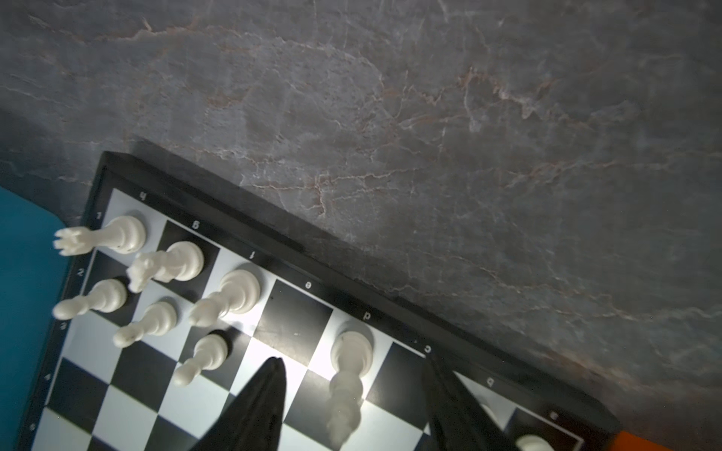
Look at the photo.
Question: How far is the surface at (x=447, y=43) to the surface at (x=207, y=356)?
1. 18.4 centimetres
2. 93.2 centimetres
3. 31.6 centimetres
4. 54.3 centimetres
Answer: 1.

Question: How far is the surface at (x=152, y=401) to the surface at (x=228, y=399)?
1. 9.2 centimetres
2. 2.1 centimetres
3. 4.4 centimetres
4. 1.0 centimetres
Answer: 3.

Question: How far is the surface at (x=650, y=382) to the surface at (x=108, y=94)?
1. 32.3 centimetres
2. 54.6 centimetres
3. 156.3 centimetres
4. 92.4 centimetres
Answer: 1.

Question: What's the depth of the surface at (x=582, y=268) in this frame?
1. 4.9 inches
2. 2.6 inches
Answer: 1.

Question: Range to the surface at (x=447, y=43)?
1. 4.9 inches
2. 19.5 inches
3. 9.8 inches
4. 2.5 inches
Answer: 1.

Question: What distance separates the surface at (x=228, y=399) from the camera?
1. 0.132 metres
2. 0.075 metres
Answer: 1.

